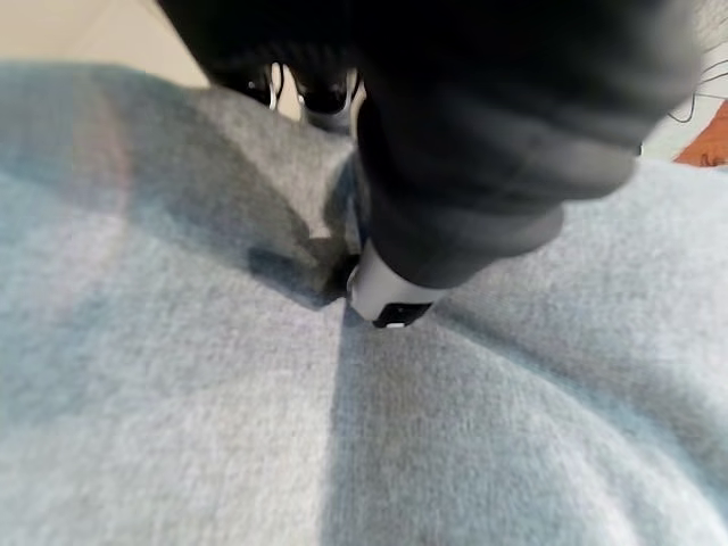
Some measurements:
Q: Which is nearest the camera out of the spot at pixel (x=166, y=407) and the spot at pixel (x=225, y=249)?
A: the spot at pixel (x=166, y=407)
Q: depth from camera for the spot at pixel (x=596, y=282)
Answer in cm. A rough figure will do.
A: around 11 centimeters
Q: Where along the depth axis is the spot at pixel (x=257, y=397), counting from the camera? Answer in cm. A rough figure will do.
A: around 9 centimeters
